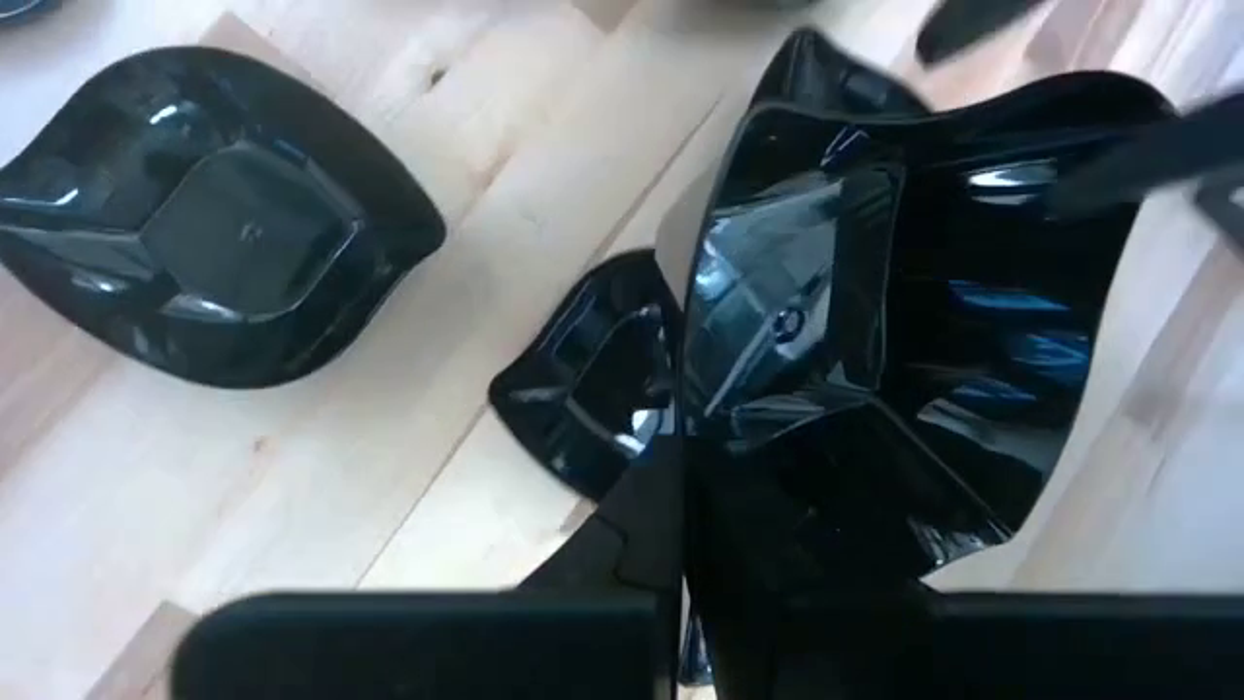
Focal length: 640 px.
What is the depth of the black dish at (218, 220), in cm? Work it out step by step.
Actual size ~ 8.5 cm
Opposite edges: (99, 339), (322, 95)
Size in the image = sqrt((322 - 99)**2 + (339 - 95)**2) = 331 px
Distance = focal length * actual size / size in the image = 640 * 8.5 / 331 = 16.4 cm
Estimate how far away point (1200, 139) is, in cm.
7.9
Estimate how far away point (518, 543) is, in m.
0.212
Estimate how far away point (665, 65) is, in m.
0.221
